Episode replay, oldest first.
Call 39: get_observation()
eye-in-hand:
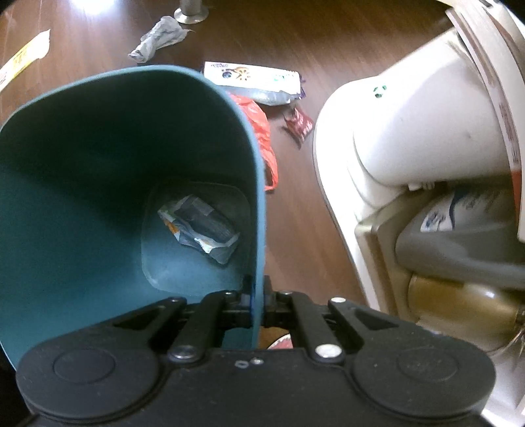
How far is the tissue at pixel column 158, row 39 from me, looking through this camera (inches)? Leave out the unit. 13.3
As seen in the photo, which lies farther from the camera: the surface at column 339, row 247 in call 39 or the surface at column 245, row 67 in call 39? surface at column 339, row 247 in call 39
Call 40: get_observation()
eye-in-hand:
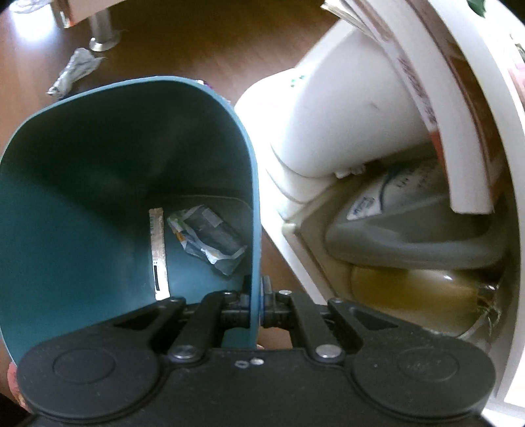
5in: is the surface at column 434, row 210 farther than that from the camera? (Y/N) Y
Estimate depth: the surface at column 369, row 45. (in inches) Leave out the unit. 6.8
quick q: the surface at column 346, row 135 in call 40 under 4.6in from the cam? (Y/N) N
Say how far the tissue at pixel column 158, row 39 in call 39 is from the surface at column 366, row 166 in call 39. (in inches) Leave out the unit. 19.2
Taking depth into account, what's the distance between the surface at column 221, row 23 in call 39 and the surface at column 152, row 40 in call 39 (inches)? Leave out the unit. 6.0
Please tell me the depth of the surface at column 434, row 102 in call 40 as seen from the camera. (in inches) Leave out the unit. 5.4
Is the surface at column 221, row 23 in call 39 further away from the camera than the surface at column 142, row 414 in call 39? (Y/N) Y
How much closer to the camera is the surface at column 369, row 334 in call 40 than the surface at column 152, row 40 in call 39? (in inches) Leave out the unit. 10.7
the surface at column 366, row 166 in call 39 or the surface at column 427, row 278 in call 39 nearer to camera surface at column 427, row 278 in call 39
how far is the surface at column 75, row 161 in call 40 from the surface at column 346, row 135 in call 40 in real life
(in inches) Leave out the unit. 12.0
